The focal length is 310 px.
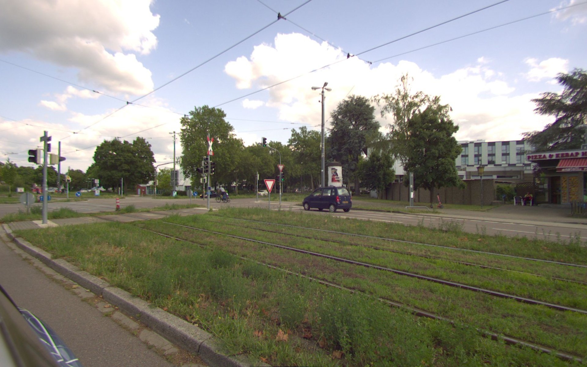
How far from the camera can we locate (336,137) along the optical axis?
185 feet

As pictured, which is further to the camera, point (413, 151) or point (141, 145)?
point (141, 145)

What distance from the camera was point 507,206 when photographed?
24.3m

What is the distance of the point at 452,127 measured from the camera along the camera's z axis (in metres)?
26.0

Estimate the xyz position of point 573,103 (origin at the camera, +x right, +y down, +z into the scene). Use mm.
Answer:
(38381, -10417, 41199)

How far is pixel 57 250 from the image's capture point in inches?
261

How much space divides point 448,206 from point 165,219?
22.9m

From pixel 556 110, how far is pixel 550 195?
3041 centimetres

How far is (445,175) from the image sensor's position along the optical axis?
82.5 feet

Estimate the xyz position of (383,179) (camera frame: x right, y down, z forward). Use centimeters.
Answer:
(1251, -32, 4027)

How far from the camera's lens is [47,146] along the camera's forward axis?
40.7 feet

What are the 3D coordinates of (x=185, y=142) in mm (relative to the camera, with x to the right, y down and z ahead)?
(-20355, -7550, 60081)

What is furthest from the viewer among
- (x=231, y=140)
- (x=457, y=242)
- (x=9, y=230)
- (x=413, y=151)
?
(x=231, y=140)

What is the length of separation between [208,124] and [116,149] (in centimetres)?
2069

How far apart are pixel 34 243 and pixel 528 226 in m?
17.2

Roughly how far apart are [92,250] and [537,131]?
59.9 m

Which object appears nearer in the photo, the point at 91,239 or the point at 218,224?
the point at 91,239

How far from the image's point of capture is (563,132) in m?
41.9

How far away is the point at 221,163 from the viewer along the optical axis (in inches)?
2346

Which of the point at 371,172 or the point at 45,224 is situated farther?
the point at 371,172

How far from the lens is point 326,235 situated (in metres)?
9.84

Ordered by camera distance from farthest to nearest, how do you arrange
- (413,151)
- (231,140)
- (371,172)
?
(231,140) → (371,172) → (413,151)

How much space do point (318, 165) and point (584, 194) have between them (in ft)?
122
